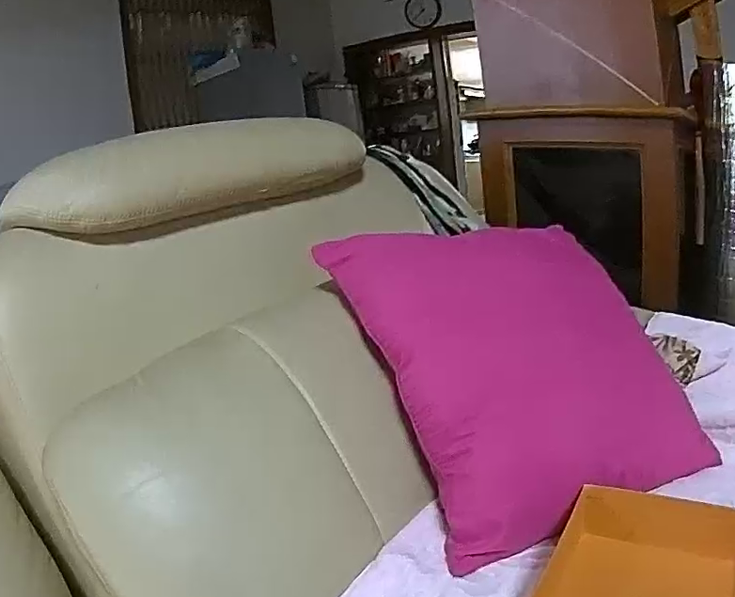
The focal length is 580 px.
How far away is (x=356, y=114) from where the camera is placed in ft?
16.867

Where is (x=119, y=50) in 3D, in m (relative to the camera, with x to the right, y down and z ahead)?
(-1.818, -2.024, 3.891)

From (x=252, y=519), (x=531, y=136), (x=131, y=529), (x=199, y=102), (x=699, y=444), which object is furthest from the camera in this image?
(x=199, y=102)

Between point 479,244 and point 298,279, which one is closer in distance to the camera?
point 479,244

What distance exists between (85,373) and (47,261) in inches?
5.26

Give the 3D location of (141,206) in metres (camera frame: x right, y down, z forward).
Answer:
(-0.242, -0.111, 0.597)

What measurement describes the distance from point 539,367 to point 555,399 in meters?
0.037

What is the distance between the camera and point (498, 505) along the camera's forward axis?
497 mm

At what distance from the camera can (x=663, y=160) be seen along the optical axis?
96.1 centimetres

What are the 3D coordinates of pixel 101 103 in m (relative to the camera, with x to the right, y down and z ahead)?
(-1.915, -1.562, 3.843)

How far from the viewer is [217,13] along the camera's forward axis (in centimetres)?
448.2

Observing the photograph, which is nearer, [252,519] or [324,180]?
[252,519]

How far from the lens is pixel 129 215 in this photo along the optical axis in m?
0.590

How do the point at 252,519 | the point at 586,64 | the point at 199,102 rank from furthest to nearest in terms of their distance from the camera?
the point at 199,102 > the point at 586,64 > the point at 252,519

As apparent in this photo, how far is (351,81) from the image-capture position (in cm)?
548.6

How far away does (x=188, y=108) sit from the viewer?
4407 mm

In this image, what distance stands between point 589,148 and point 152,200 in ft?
2.669

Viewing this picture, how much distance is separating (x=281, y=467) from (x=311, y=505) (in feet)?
0.147

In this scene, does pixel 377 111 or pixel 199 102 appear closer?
pixel 199 102

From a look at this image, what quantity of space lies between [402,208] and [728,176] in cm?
73.0

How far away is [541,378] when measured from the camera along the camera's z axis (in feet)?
1.834

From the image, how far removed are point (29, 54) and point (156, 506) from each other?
4.163 metres

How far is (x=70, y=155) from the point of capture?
60.4 cm
